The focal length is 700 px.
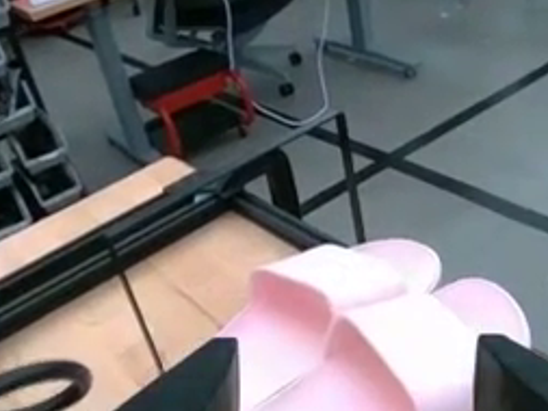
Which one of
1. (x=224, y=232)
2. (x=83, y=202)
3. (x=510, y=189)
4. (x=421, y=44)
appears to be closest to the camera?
(x=224, y=232)

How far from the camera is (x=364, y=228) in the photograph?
2.20 metres

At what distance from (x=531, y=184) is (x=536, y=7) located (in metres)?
1.60

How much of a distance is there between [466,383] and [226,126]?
95.81 inches

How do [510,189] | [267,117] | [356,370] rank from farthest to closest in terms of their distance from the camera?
[267,117] > [510,189] > [356,370]

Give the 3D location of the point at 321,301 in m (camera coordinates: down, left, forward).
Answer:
(0.064, -0.032, 0.462)

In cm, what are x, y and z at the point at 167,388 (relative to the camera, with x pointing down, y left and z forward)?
(2.2, 1.3, 8.4)

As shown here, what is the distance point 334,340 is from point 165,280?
29.5 cm

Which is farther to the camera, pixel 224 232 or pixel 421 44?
pixel 421 44

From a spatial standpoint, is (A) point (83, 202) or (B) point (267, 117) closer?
(A) point (83, 202)

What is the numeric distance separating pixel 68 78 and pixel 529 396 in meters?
3.98

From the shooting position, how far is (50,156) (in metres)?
2.28

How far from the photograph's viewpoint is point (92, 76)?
3.79 m

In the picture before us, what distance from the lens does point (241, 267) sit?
27.46 inches

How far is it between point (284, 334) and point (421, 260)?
4.86 inches

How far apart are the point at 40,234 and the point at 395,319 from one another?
0.51 metres

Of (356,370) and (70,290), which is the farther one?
(70,290)

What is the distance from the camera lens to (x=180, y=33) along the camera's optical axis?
3012mm

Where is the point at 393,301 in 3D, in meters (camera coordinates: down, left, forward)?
(0.063, -0.078, 0.455)

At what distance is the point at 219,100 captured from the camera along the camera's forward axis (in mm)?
2778

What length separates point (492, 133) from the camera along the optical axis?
8.335 ft

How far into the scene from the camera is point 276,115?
2952mm

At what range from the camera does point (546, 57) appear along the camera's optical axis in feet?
9.76
